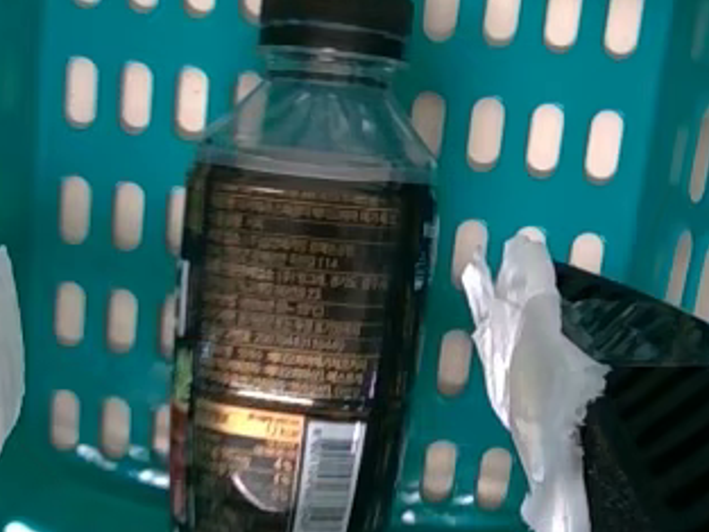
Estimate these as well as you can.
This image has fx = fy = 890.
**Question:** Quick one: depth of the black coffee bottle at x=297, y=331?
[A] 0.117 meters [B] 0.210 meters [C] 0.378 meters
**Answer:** [B]

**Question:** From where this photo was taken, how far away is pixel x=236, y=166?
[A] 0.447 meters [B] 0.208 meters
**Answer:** [B]

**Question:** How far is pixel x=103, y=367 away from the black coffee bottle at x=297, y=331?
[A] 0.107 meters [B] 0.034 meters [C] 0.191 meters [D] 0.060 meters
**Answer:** [A]

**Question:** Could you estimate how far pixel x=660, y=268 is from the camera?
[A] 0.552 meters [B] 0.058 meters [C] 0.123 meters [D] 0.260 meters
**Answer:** [D]

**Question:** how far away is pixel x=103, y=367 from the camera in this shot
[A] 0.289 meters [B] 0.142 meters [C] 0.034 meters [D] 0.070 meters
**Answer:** [A]

